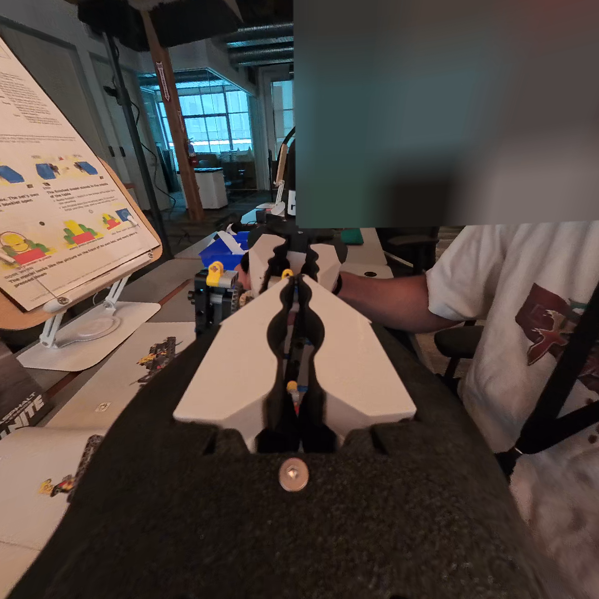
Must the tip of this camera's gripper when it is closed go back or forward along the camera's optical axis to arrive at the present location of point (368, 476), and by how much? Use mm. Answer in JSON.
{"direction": "back", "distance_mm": 103}

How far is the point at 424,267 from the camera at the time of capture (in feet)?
4.031

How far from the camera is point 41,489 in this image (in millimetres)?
263

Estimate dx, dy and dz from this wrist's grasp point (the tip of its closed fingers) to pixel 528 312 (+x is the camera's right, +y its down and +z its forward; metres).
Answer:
(0.240, 0.028, 0.111)

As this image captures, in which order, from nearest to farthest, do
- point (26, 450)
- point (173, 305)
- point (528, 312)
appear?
point (528, 312)
point (26, 450)
point (173, 305)

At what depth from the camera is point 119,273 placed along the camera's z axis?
1.499ft

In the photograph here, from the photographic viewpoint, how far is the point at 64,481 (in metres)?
0.269

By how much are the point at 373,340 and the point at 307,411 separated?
0.286 meters

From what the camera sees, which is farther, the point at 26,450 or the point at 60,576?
the point at 26,450

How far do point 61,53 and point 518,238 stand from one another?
18.737ft

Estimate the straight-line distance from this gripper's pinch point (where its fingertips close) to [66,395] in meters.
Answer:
0.462

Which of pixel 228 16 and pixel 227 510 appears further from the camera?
pixel 228 16

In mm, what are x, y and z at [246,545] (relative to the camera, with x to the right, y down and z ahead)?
(-9, 40, 41)

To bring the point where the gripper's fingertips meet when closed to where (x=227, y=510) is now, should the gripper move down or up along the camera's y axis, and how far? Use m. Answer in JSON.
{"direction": "down", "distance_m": 0.052}

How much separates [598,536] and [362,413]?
27.6cm

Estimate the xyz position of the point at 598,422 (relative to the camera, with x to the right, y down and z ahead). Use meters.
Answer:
(0.221, 0.091, 0.186)

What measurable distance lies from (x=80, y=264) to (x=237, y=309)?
1.348 feet

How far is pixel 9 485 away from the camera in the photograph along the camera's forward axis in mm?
264

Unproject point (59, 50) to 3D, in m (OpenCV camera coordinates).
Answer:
(-3.231, -3.357, 3.387)

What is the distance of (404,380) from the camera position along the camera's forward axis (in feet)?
0.242

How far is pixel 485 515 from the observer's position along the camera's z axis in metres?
0.047

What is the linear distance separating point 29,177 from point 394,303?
617mm

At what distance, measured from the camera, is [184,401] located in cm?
6.7

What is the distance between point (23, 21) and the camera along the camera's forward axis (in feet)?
9.719

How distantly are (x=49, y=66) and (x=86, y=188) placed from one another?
16.197ft

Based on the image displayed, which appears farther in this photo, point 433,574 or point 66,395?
point 66,395

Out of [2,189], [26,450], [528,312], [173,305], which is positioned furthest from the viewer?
[173,305]
